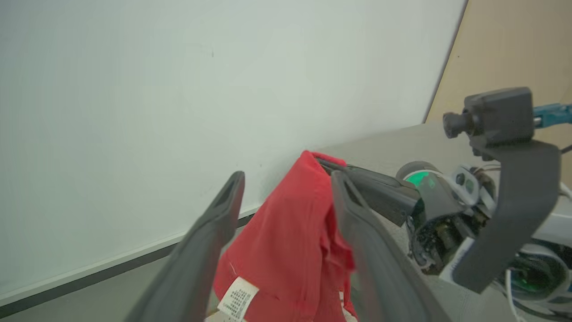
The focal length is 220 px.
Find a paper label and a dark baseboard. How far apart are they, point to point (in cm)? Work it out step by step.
Paper label: at (449, 269), depth ≈ 14.5 cm
Dark baseboard: at (72, 286), depth ≈ 53.3 cm
Gap in the image plane ≈ 72.1 cm
Depth gap = 53.3 − 14.5 = 38.8 cm
Total distance = √(gap in the image plane² + depth gap²) = √(72.1² + 38.8²) = 81.9 cm
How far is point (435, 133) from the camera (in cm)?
99.4
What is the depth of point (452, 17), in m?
1.041
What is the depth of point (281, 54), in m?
0.625
